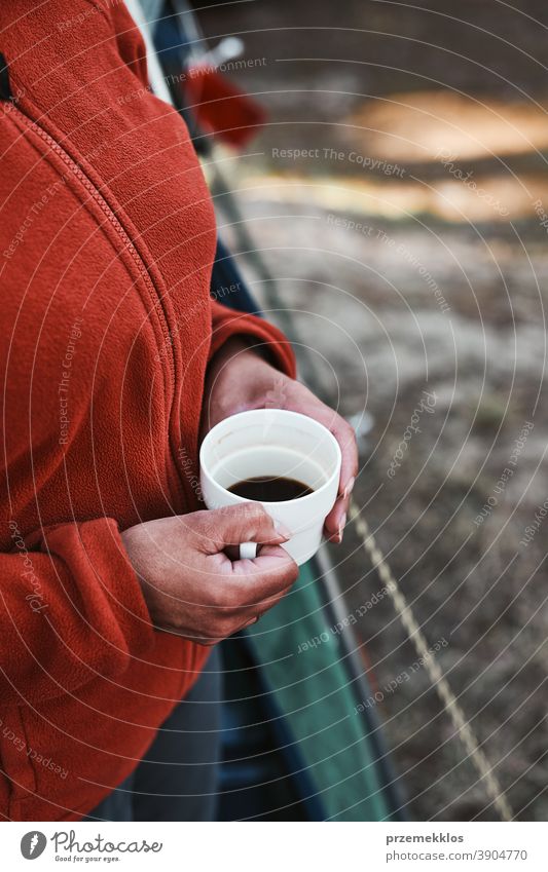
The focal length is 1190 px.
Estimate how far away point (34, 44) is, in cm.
64.4
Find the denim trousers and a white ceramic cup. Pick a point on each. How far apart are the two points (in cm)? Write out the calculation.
Denim trousers: pixel (177, 761), depth ≈ 85.5 cm
White ceramic cup: pixel (274, 458), depth ≈ 71.0 cm
Gap across the image ≈ 23.2 cm
Depth gap = 85.5 − 71.0 = 14.5 cm
Straight-line distance = √(gap across the image² + depth gap²) = √(23.2² + 14.5²) = 27.4 cm
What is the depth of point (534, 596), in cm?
126.2
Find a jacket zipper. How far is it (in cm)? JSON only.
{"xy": [125, 244], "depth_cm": 65.9}
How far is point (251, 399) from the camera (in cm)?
74.7
